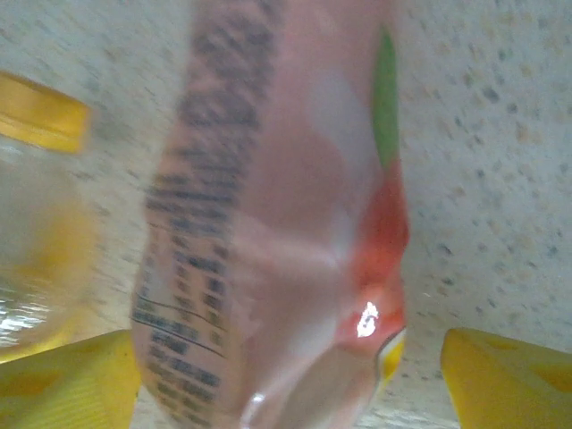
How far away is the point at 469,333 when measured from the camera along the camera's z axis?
0.278ft

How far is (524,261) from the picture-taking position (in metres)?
0.11

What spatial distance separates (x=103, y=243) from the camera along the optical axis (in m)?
0.15

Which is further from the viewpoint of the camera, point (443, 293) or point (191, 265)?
point (443, 293)

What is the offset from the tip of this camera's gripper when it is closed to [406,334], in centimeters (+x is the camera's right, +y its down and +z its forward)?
(3.9, 0.5, 2.6)

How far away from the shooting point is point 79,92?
0.15 m

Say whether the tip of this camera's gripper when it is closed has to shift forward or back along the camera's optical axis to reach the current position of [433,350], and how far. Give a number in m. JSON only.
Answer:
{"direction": "forward", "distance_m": 0.024}

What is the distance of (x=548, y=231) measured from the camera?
10.8 centimetres

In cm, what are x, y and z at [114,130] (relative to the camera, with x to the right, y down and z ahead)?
(-7.2, -3.7, 14.6)

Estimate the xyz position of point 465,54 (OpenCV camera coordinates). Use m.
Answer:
(0.058, -0.053, 0.112)

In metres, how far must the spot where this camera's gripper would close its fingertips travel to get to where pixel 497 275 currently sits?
0.07

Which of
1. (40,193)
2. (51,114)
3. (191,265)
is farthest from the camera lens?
(40,193)

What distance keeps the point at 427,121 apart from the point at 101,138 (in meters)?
0.13

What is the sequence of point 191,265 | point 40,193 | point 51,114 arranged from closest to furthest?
point 191,265 < point 51,114 < point 40,193

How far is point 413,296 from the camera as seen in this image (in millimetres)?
118

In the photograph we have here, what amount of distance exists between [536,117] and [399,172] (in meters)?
0.04

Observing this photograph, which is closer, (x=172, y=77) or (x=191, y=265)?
(x=191, y=265)

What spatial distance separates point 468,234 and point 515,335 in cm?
3.5

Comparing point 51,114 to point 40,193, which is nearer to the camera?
point 51,114

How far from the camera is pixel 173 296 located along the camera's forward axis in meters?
0.07

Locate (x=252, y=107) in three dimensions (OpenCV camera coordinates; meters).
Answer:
(-0.007, -0.021, 0.068)

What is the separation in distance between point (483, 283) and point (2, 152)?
0.524 feet

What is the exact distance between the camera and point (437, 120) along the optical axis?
0.12m

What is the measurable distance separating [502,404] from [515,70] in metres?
0.10

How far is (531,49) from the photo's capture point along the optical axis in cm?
10.8

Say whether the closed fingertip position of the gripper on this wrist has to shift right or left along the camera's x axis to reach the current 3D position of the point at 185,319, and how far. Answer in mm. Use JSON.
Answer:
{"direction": "left", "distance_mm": 21}

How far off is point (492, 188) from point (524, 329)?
0.150 feet
